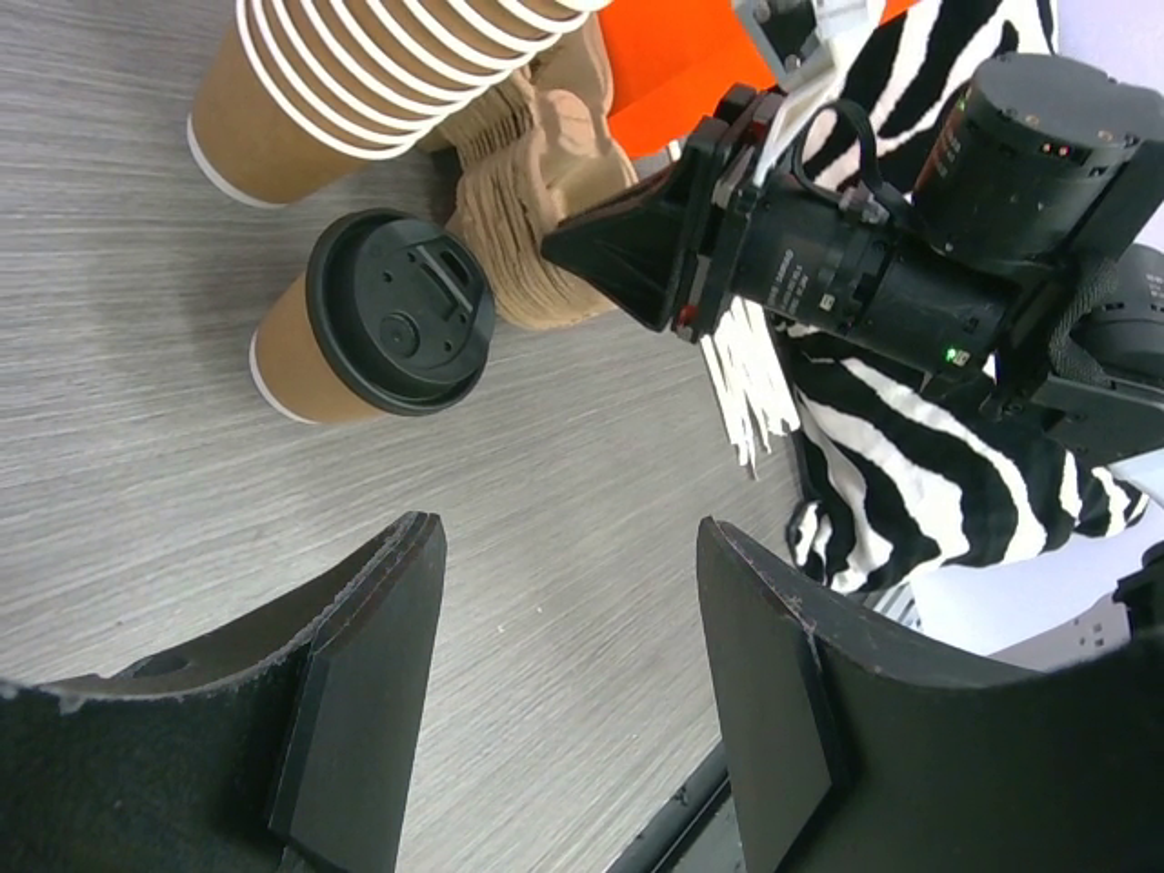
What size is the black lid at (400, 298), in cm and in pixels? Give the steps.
Actual size ≈ 8.3 cm
Edge pixels: (400, 213), (400, 413)
Size in pixels = 413 - 213 = 200 px
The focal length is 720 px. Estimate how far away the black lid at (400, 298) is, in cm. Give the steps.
Distance from the camera = focal length · actual size / size in pixels = 720 · 8.3 / 200 = 29.9 cm
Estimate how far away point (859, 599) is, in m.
0.82
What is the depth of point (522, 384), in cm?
48.3
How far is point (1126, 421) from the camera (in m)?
0.27
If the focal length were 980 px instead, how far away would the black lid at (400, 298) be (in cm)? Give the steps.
Distance from the camera = focal length · actual size / size in pixels = 980 · 8.3 / 200 = 40.7 cm
